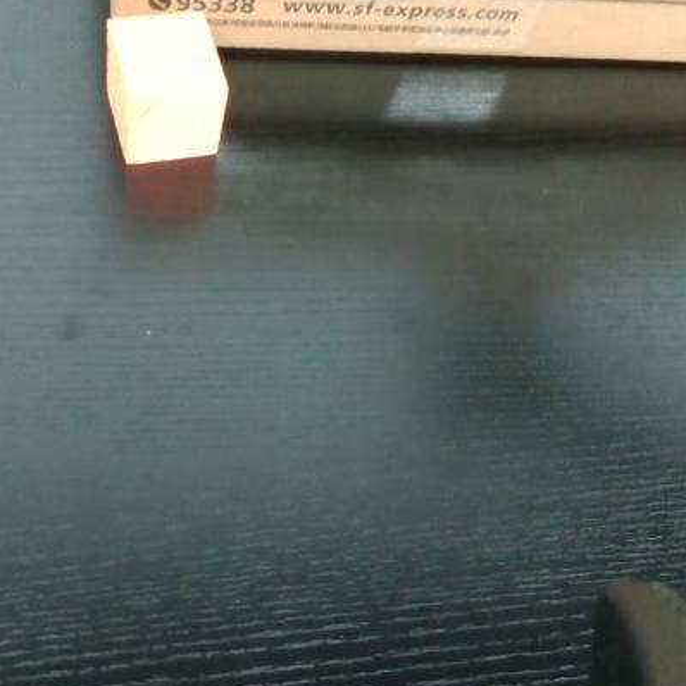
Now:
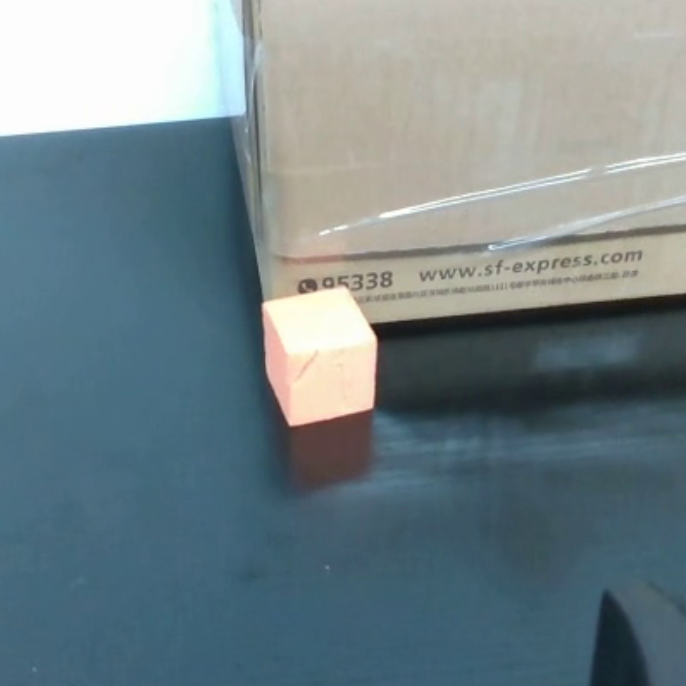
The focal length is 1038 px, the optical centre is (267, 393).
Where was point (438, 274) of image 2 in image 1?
[304, 7]
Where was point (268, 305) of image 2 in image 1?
[113, 23]
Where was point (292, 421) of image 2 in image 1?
[130, 159]
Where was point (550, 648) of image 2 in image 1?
[342, 432]
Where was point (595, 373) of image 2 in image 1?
[444, 140]
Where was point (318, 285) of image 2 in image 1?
[171, 1]
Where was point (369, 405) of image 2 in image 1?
[213, 150]
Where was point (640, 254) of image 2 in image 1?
[515, 14]
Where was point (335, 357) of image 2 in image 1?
[181, 102]
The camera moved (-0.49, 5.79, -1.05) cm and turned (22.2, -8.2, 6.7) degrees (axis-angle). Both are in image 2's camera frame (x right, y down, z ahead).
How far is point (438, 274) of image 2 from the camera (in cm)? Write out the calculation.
Same point in image 1: (304, 7)
Lens distortion: small
Corrected for the turn = (304, 7) rotated by (-22.2, 8.2, -6.7) degrees = (429, 413)
Parallax in y = 413 - 274 = 139 px
Pixels from centre = 413 - 393 = 20 px
Depth = (focal length × move down - pixels from centre × move ahead) / parallax = (1038 × 5.79 - 20 × (-1.05)) / 139 = (6010.02 - (-21)) / 139 = 6031.02 / 139 = 43.4 cm
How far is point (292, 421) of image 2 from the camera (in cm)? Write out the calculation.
Same point in image 1: (130, 159)
Lens distortion: small
Corrected for the turn = (130, 159) rotated by (-22.2, 8.2, -6.7) degrees = (279, 575)
Parallax in y = 575 - 421 = 154 px
Pixels from centre = 575 - 393 = 182 px
Depth = (focal length × move down - pixels from centre × move ahead) / parallax = (1038 × 5.79 - 182 × (-1.05)) / 154 = (6010.02 - (-191.1)) / 154 = 6201.12 / 154 = 40.3 cm
